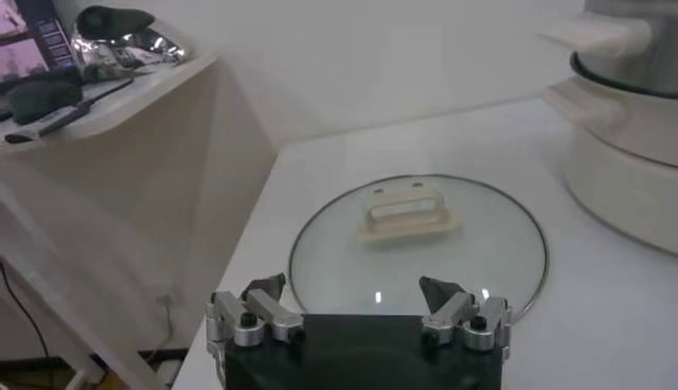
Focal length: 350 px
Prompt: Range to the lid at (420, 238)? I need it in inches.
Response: about 15.8 in

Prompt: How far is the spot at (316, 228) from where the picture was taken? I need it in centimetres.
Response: about 46.1 cm

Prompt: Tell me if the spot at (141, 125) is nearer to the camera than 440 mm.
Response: no

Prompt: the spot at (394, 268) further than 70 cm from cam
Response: no

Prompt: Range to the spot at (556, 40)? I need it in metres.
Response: about 0.291 m

